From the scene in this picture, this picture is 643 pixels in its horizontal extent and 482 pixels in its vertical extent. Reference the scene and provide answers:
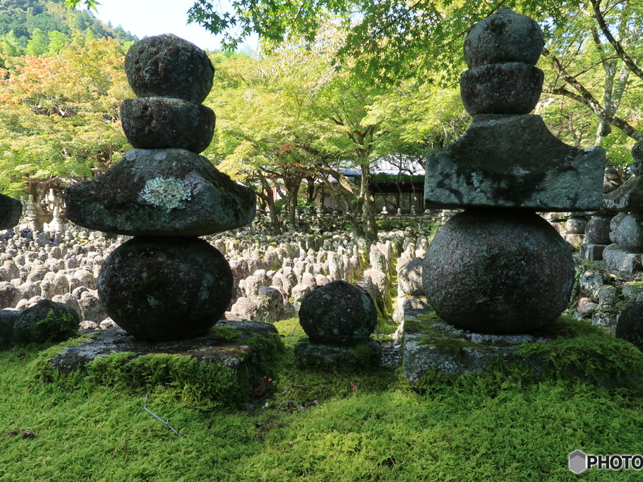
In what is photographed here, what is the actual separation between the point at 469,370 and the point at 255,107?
1460 cm

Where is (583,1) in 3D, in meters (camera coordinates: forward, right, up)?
(6.66, 4.42, 4.05)

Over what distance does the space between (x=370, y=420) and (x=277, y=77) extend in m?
15.7

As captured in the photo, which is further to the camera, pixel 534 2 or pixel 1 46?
pixel 1 46

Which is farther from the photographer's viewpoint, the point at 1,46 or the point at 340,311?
the point at 1,46

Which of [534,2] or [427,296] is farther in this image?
[534,2]

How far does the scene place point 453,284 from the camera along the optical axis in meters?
3.27

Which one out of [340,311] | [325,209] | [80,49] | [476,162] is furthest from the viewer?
[325,209]

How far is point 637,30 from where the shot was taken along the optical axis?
926 centimetres

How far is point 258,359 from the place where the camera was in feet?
12.2

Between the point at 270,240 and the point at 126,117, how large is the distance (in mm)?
14304

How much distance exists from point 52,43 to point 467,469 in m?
45.1

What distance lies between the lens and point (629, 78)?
13.0m

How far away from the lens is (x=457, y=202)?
3.12 m

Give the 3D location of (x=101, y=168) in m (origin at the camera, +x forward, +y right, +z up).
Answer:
(22.17, -12.00, 3.97)

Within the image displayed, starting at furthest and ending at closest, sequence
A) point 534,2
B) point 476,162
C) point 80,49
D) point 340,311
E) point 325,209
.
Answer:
point 325,209, point 80,49, point 534,2, point 340,311, point 476,162

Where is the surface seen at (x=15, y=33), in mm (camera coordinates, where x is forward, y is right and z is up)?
(50528, -37760, 25665)

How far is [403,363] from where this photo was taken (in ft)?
10.7

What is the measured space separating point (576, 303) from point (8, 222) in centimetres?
756

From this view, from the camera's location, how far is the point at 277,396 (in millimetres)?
3647

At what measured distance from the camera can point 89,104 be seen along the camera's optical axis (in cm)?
2027

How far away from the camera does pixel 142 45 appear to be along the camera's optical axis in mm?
3537

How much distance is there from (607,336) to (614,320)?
2.06 metres
